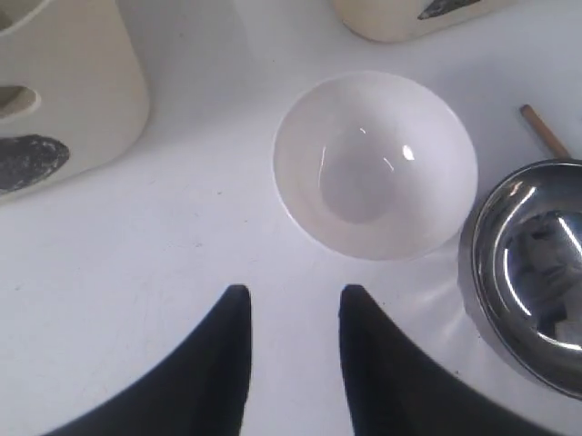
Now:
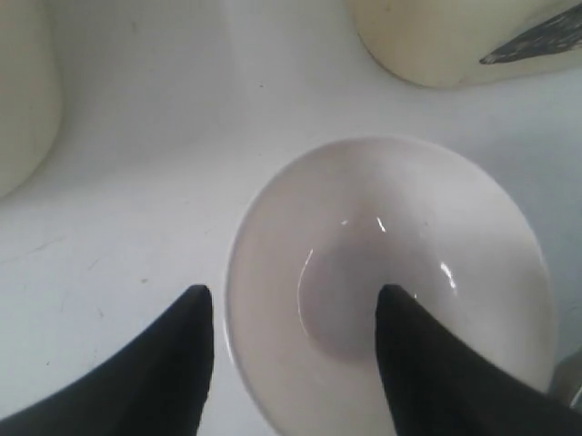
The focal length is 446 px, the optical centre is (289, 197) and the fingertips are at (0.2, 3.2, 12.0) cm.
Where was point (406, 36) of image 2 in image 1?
[364, 8]
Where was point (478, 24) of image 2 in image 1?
out of view
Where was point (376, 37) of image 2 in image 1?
[346, 12]
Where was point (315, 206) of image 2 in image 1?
[319, 123]
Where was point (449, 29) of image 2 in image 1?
out of view
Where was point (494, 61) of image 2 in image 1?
[428, 16]
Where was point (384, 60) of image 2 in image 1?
[354, 27]
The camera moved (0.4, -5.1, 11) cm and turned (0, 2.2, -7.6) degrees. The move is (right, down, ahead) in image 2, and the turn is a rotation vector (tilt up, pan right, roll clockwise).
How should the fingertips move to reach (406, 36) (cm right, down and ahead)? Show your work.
Match in image 1: (364, 8)
Lens distortion: small
Corrected for the turn = (364, 8) rotated by (0, -2.2, 7.6) degrees = (371, 20)
Disparity in x = 371 - 406 = -35 px
Pixels from centre = 371 - 289 = 82 px
Depth = (focal length * move right - pixels from centre * move ahead) / disparity = (446 * 0.4 - 82 * 11) / (-35) = (178.4 - 902) / (-35) = -723.6 / (-35) = 20.7 cm
Right of the camera = (x - centre x) * depth / focal length = (406 - 289) * 20.7 / 446 = 5.4 cm
Down from the camera = (y - centre y) * depth / focal length = (36 - 197) * 20.7 / 446 = -7.5 cm
Offset = (right, down, depth) - fingertips = (5.4, -7.5, 20.7) - (0.2, 3.2, 12.0) = (5.2, -10.7, 8.7) cm
Between the fingers? no
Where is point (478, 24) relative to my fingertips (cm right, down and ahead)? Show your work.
Match in image 1: out of view, so can't triangulate
Depth by eye ~ 17.2 cm
Right of the camera = (x - centre x) * depth / focal length = (478 - 289) * 17.2 / 446 = 7.3 cm
Down from the camera = (y - centre y) * depth / focal length = (24 - 197) * 17.2 / 446 = -6.7 cm
Offset = (right, down, depth) - fingertips = (7.3, -6.7, 17.2) - (0.2, 3.2, 12.0) = (7.1, -9.9, 5.2) cm
Between the fingers? no
